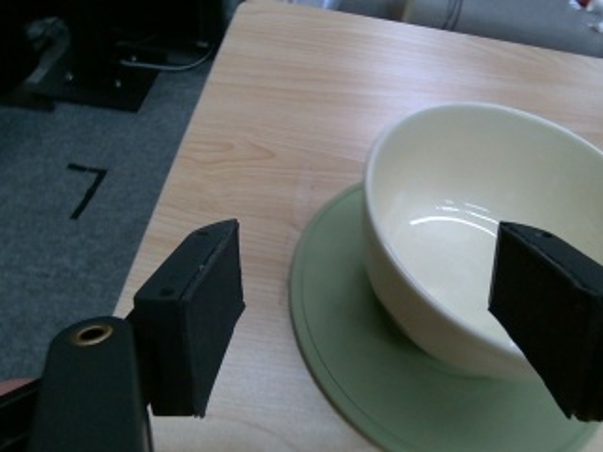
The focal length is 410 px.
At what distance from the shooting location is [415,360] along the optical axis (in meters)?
0.175

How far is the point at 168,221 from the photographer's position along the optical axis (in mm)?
214

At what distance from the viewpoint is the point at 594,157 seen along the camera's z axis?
0.580 ft

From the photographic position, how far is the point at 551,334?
0.250ft

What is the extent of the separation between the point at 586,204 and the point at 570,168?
0.73 inches

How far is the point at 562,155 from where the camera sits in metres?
0.185

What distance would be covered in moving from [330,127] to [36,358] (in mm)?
794

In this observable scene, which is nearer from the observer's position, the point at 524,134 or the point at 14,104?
the point at 524,134

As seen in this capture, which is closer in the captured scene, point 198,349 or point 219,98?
point 198,349

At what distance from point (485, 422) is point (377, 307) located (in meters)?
0.064

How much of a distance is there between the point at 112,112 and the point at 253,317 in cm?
119.7

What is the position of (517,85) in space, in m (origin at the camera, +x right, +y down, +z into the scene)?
(0.178, -0.116, 0.324)

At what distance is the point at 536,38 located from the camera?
1736 mm

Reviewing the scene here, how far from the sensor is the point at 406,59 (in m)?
0.329

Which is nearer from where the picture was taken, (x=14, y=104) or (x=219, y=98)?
(x=219, y=98)

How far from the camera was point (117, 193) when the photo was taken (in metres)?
1.039

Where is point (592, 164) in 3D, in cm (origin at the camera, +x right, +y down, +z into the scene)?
(13.4, -2.8, 17.8)

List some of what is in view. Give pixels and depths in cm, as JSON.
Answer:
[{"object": "green coaster", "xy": [338, 330], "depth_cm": 18.1}, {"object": "wooden table", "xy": [309, 85], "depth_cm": 29.4}, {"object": "cream bowl", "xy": [517, 176], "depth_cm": 19.8}]
